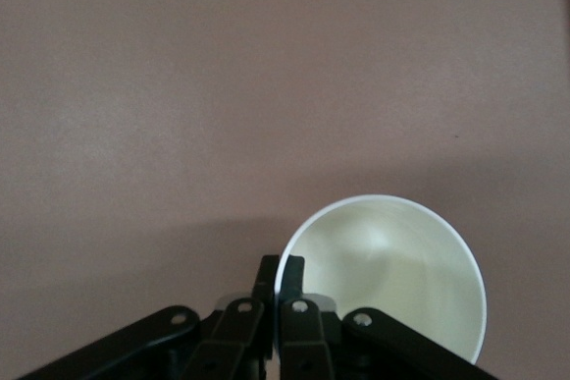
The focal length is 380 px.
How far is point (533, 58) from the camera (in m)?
0.29
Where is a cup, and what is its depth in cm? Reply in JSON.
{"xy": [377, 251], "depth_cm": 20.0}
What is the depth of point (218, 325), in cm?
11.0
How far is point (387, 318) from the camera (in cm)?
11.2
